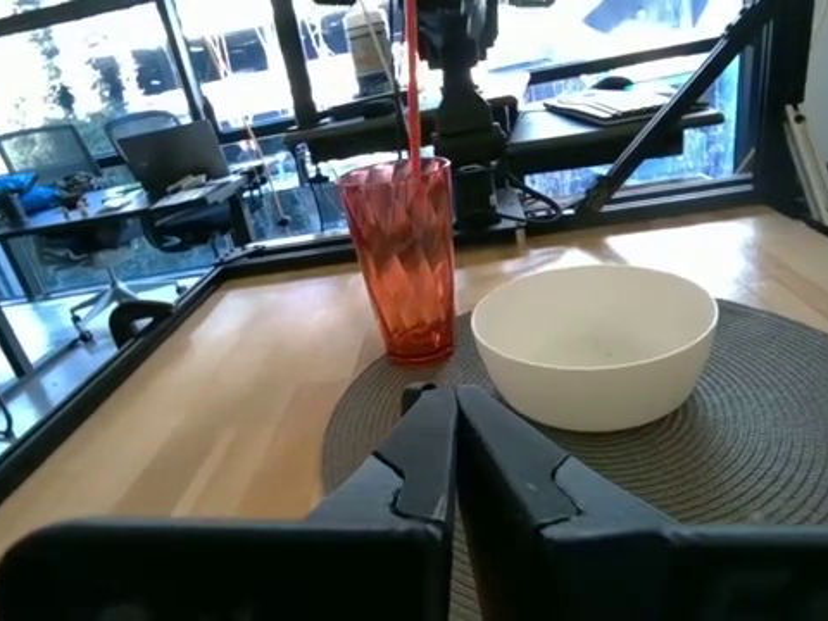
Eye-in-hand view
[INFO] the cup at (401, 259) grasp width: 7.4 cm
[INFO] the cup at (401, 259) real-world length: 16.8 cm
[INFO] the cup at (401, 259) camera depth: 44.0 cm
